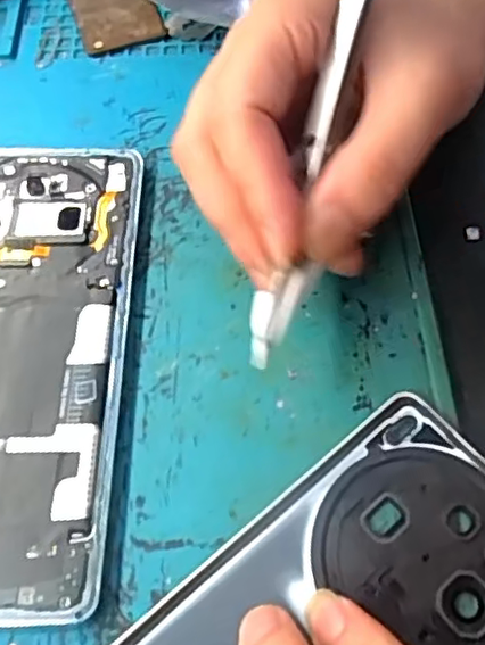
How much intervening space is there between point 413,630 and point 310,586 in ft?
0.10

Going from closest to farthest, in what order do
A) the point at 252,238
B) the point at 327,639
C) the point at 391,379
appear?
1. the point at 327,639
2. the point at 252,238
3. the point at 391,379

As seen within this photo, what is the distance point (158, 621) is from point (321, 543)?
0.05 metres

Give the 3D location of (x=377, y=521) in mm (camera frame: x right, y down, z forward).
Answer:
(39, 56, 204)

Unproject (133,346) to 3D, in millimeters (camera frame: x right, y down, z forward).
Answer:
(-36, 7, 234)

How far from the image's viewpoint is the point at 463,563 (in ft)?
0.64

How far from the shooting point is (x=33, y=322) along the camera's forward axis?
9.09 inches

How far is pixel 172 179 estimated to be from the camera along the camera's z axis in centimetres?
26.6

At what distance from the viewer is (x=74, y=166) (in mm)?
261

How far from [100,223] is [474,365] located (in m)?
0.14

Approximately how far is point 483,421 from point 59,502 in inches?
5.07

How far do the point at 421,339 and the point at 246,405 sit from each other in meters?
0.06

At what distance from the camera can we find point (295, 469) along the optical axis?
8.40 inches

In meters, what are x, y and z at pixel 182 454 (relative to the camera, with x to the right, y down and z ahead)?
(-0.018, 0.039, 0.217)

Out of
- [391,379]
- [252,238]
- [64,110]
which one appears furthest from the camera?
[64,110]

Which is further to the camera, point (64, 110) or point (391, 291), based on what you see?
point (64, 110)

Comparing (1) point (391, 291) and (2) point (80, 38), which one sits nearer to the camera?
(1) point (391, 291)

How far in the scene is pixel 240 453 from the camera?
0.711 feet

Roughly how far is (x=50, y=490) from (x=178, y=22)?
8.20 inches

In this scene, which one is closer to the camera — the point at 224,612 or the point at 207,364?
the point at 224,612

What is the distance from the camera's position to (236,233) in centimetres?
20.4

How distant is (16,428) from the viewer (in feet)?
0.70

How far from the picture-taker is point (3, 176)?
260 mm
